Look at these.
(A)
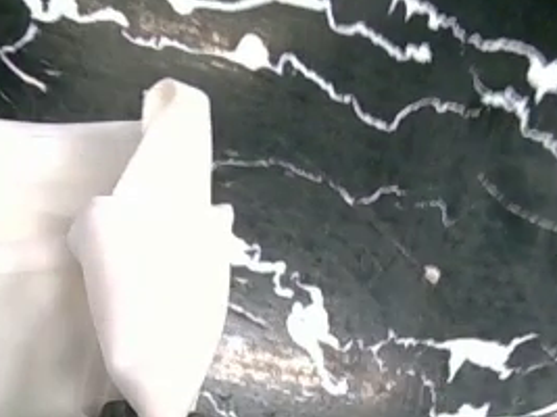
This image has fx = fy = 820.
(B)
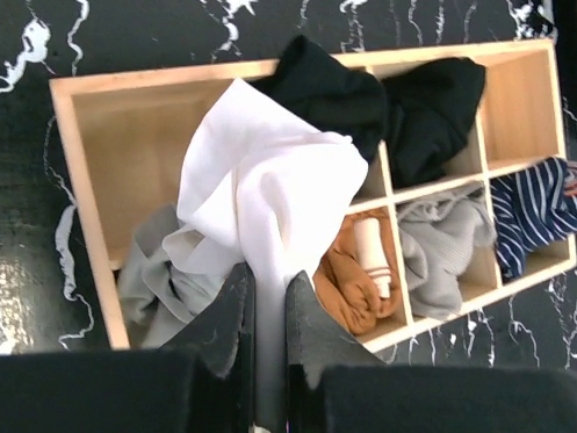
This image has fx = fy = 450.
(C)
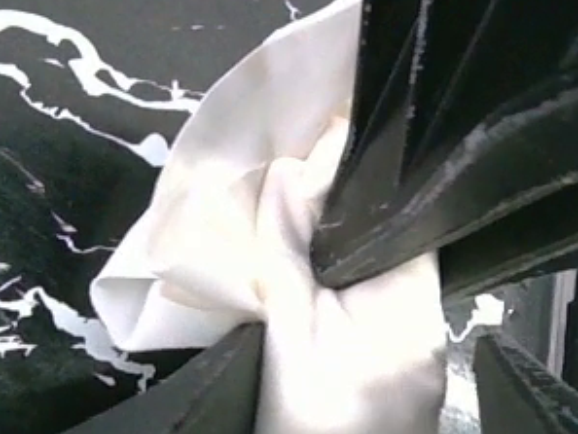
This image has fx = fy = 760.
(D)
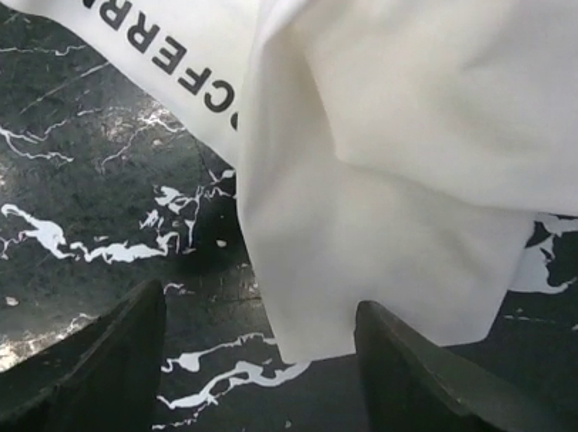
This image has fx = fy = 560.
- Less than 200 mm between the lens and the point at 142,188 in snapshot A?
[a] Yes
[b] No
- a
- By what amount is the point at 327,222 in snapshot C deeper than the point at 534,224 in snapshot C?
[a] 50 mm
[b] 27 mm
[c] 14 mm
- b
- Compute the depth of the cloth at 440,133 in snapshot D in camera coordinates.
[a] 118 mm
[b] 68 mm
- a
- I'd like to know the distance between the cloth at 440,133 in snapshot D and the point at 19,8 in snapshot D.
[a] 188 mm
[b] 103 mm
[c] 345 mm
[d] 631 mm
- b
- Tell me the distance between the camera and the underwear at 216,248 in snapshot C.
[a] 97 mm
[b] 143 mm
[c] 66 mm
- b
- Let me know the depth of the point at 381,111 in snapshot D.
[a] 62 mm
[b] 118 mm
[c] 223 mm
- b
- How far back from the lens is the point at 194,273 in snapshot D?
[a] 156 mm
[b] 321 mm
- a
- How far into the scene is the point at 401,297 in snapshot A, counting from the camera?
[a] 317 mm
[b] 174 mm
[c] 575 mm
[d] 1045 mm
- b
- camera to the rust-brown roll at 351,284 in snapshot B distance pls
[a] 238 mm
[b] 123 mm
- a
